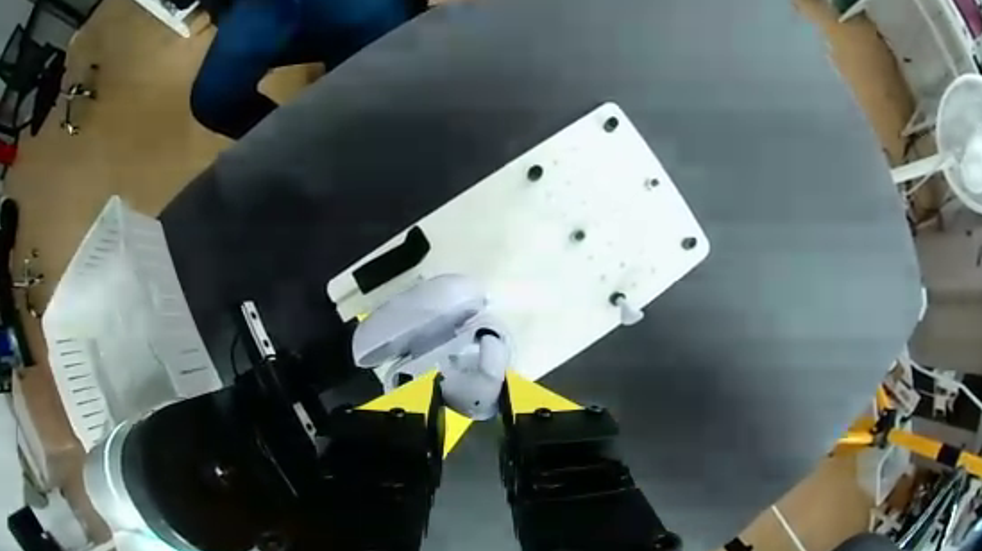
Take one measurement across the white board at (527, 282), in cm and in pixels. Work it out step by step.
True size ≈ 15.9 cm
Edge pixels: (469, 188), (573, 355)
Apparent size = sqrt((573 - 469)^2 + (355 - 188)^2) = 197 px
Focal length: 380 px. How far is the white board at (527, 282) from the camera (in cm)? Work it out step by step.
Depth = focal length * true size / apparent size = 380 * 15.9 / 197 = 30.7 cm
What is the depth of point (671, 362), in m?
0.287
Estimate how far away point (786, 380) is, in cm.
27.6
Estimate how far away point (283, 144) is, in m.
0.326
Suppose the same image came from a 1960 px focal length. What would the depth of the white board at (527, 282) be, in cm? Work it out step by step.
Depth = focal length * true size / apparent size = 1960 * 15.9 / 197 = 158.2 cm
